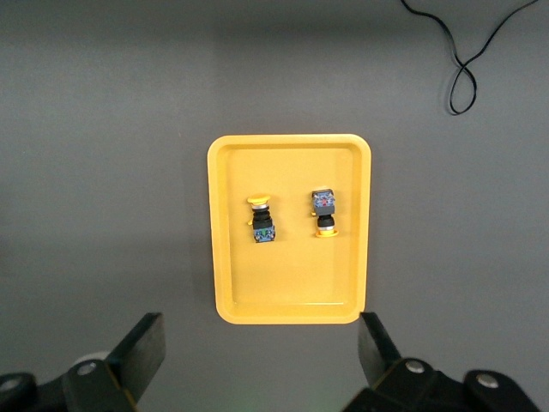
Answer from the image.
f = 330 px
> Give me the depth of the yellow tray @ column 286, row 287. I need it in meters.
0.616
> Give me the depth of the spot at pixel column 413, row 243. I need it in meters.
0.594
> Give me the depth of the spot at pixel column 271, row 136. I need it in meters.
0.539
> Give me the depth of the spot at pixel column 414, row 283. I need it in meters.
0.609
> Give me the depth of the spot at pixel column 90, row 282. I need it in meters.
0.625
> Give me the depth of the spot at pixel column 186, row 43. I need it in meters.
0.537
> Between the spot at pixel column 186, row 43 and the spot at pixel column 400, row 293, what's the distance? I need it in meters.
0.573
